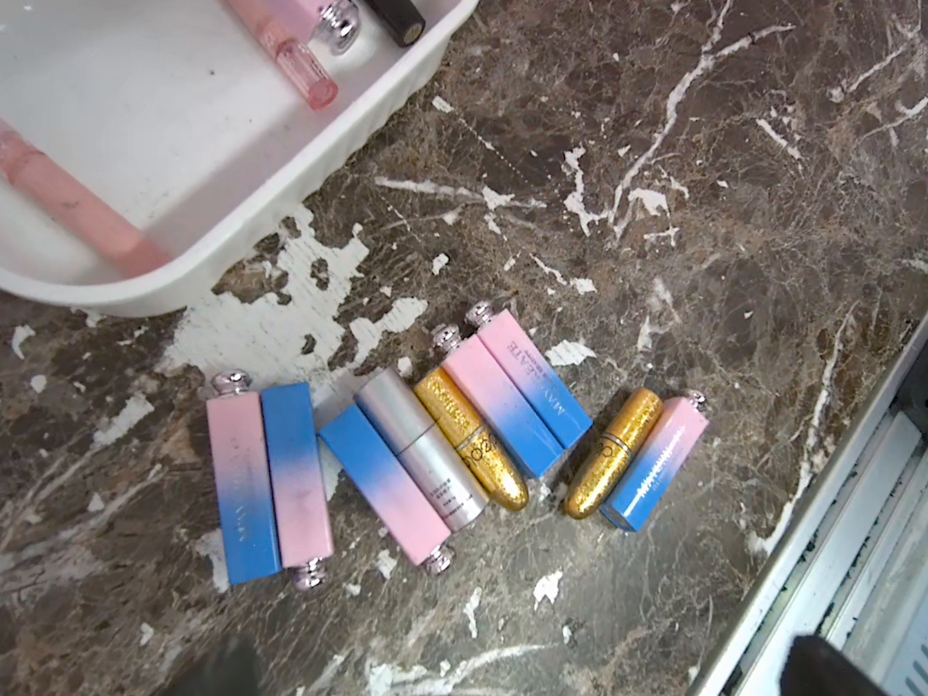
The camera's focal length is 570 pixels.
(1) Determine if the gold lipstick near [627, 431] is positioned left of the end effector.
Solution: No.
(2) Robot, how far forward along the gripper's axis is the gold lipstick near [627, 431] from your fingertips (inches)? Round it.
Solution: ~7 in.
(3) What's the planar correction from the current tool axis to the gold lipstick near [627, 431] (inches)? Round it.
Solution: Right: 2 in; down: 3 in.
